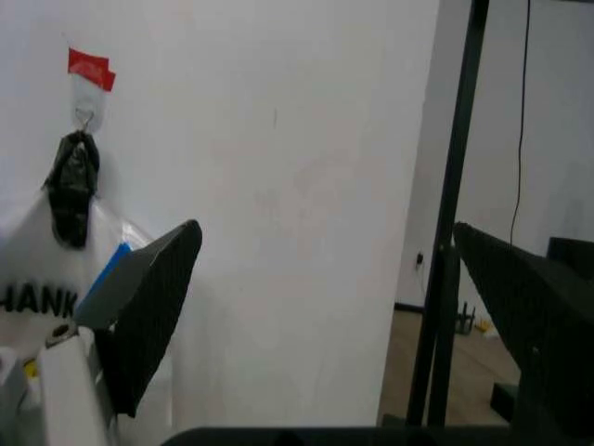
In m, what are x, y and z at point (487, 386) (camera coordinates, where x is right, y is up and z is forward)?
(1.080, -0.669, 1.646)

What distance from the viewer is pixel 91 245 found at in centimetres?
40.8

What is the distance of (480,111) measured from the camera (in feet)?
7.564

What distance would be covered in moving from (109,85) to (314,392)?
46.6 centimetres

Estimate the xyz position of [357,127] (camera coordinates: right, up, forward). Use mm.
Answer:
(105, 117, 485)

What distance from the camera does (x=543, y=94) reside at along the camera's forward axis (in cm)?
232.8

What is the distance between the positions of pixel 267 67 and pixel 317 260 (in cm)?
23.6

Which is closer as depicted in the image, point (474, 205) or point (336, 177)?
point (336, 177)

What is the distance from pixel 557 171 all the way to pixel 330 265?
2.783 meters

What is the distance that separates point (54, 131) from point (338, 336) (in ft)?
1.559

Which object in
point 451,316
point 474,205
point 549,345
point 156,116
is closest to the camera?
point 549,345

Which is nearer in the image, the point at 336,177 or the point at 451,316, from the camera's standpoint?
the point at 336,177

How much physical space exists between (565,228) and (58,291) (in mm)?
3215

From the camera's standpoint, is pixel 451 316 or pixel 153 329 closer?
pixel 153 329

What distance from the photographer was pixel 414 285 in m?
2.667

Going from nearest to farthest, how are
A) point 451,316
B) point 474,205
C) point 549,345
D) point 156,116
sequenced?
point 549,345 → point 156,116 → point 451,316 → point 474,205

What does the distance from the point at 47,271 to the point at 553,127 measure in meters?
3.135

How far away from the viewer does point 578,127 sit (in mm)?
2375

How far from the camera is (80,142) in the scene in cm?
40.7

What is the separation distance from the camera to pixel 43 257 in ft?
1.352

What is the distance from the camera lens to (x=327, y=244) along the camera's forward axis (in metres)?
0.488

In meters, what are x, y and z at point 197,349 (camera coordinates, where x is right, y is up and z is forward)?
(-0.146, -0.143, 0.463)

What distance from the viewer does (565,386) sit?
0.245 feet
